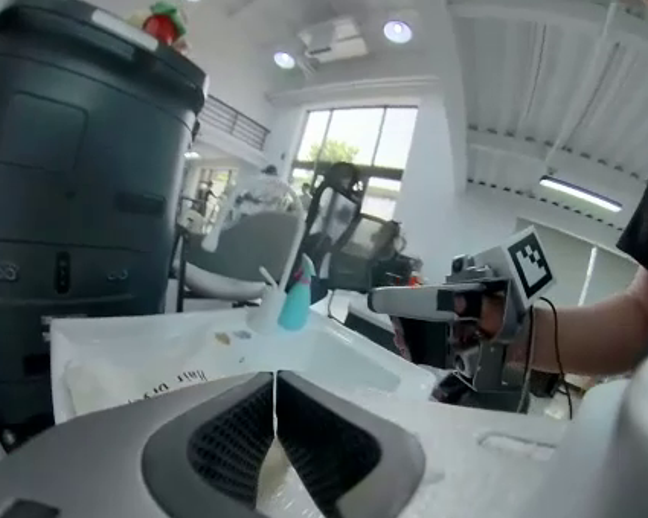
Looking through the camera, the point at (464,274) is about 24.2 centimeters away.
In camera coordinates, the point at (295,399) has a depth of 9.1 centimeters.
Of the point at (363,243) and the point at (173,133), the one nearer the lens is the point at (173,133).
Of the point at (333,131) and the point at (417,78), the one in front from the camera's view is the point at (417,78).
